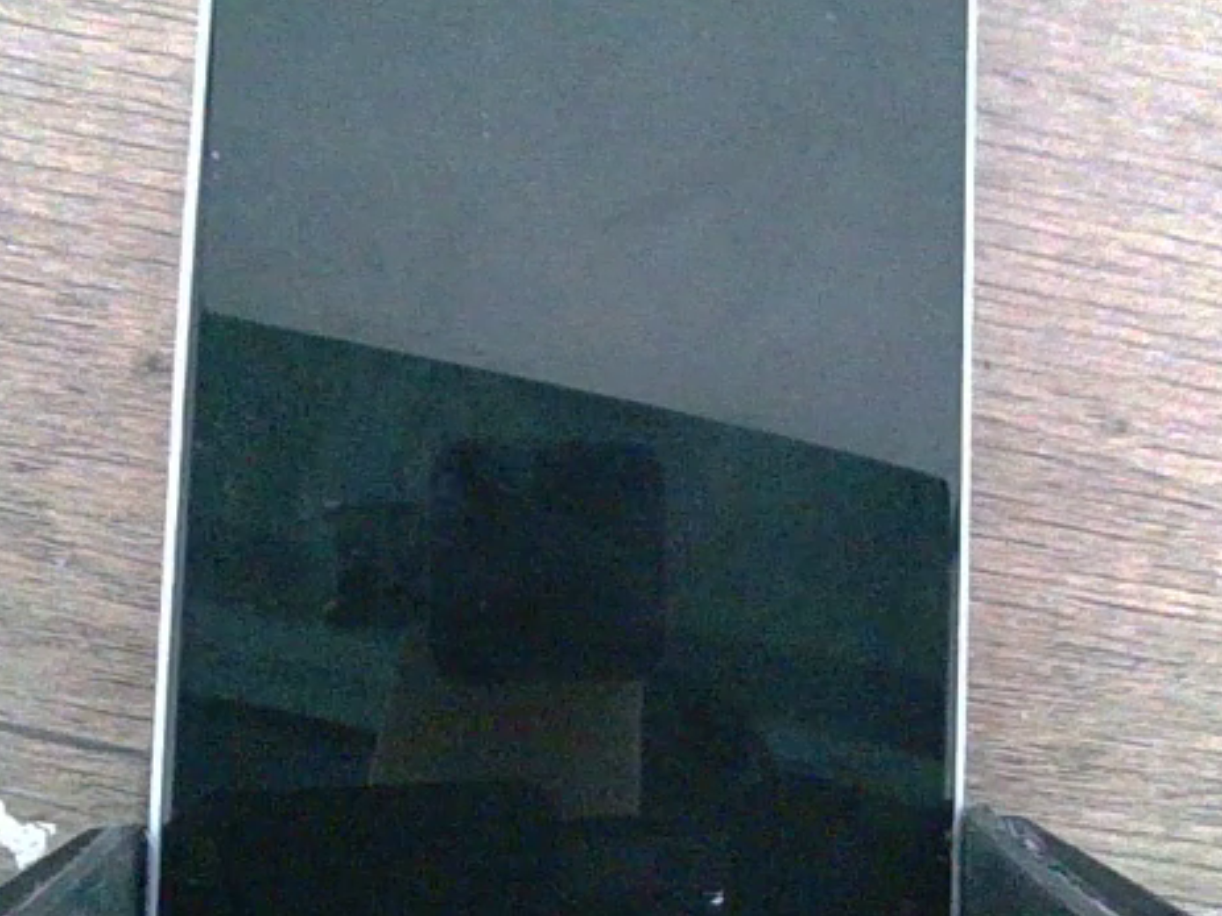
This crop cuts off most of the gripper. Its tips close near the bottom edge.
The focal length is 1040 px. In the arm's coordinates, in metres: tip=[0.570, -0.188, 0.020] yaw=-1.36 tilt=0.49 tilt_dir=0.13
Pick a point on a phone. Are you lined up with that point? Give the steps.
Phone: at (560, 724)
Spot straight below the gripper: (558, 884)
Gap right in the picture ~ 0.000 m
Gap up in the picture ~ 0.015 m
Picture right, in the arm's axes = (cos(yaw), sin(yaw)) = (cos(-1.36), sin(-1.36)) = (0.209, -0.978)
Picture up, in the arm's axes = (-sin(yaw), cos(yaw)) = (0.978, 0.209)
Move = gap right * picture right + gap up * picture up = 0.000 * (0.209, -0.978) + 0.015 * (0.978, 0.209) = (0.015, 0.003) m
Goal = tip + move = (0.570, -0.188) + (0.015, 0.003) = (0.585, -0.185) m
Distance to move = sqrt(0.015**2 + 0.003**2) = 0.015 m
Lined up (within 0.02 m)? 0.015 < 0.02, so yes
